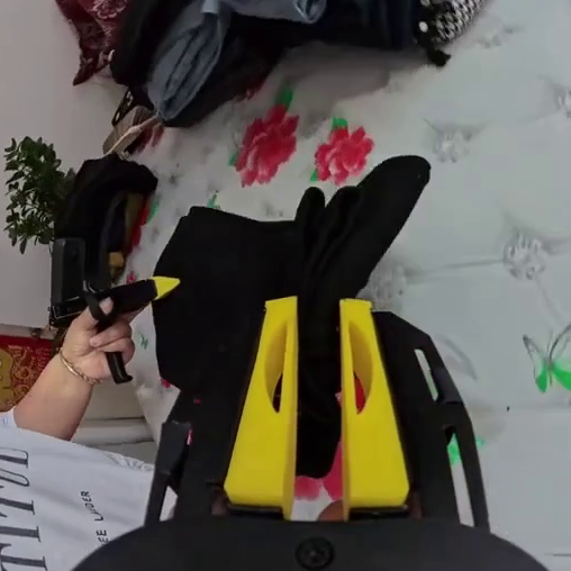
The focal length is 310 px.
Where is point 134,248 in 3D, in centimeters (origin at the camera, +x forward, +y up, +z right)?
(89.3, 11.5, -45.6)

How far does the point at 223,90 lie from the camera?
0.622m

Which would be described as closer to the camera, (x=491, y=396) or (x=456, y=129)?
(x=491, y=396)

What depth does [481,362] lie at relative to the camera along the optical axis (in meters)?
0.225

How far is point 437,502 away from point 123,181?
973mm

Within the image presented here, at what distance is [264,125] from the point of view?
20.60 inches

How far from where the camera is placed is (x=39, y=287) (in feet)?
5.032

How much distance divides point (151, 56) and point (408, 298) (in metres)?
0.696

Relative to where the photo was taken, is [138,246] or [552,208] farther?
[138,246]

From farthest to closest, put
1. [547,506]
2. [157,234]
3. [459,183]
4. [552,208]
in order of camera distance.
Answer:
[157,234] > [459,183] > [552,208] > [547,506]

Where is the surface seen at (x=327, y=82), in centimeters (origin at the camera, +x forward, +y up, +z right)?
(42.9, 31.2, 6.1)

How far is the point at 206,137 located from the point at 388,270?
589mm

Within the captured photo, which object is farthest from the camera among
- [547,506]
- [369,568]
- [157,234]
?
[157,234]

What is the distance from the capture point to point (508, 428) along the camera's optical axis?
19.5 centimetres

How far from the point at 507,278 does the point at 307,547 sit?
26.1 cm

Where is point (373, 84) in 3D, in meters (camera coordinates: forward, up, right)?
(0.364, 0.268, 0.113)

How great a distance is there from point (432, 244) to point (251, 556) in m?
0.291

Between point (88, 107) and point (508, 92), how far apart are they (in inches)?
70.33

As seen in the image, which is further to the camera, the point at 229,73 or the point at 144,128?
the point at 144,128

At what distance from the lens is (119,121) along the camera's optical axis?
3.977 ft

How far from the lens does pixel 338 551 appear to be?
0.134 feet

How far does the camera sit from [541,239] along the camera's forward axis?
0.206 m

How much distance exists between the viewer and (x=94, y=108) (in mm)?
1330
